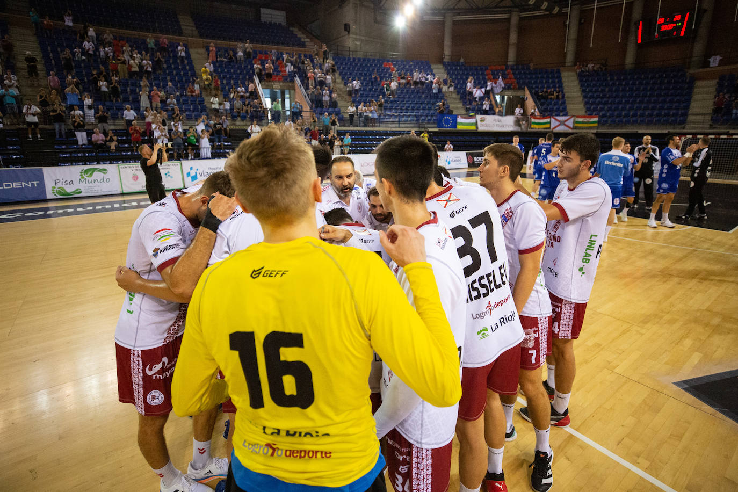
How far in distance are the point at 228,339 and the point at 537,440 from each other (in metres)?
2.55

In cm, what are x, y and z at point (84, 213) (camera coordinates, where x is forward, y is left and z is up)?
(1125, 830, 95)

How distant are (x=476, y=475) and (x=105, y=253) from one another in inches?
319

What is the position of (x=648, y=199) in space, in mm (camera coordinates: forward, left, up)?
(11492, -8322, 1402)

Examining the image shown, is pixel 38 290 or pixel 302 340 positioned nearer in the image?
pixel 302 340

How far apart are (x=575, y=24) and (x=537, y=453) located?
33104 millimetres

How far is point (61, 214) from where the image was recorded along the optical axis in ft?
36.3

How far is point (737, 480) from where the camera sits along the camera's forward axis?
8.96ft

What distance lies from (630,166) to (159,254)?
409 inches

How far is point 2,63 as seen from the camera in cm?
1667

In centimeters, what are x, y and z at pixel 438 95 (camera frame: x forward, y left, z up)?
(2777, -501, 1082)

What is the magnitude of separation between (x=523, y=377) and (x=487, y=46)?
34123 millimetres

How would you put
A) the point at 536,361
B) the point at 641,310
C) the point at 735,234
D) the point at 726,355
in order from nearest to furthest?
the point at 536,361
the point at 726,355
the point at 641,310
the point at 735,234

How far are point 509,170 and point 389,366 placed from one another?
197cm

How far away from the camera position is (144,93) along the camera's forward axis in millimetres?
17438

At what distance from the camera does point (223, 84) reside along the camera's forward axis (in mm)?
22031

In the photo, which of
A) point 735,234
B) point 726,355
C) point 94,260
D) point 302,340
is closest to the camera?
point 302,340

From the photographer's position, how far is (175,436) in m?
3.25

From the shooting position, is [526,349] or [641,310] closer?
[526,349]

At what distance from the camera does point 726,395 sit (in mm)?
3658

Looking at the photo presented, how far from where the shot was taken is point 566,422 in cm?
326

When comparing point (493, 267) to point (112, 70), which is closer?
point (493, 267)

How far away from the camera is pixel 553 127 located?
24.4 metres
